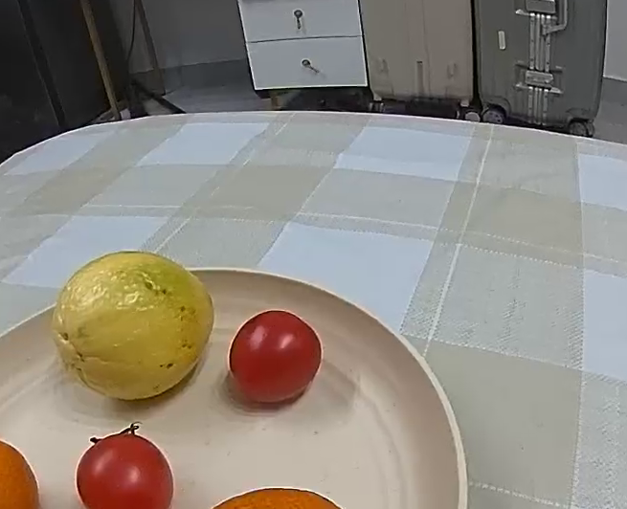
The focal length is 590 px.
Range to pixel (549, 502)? Pixel (549, 502) sits about 16.0 cm away.
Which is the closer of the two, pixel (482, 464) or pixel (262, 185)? It looks like pixel (482, 464) is nearer.
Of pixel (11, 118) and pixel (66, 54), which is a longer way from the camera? Probably pixel (66, 54).
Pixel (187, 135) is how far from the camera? It's about 45.4 cm away.
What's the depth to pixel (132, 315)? 18.5 cm.
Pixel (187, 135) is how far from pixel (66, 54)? ~171.1 cm
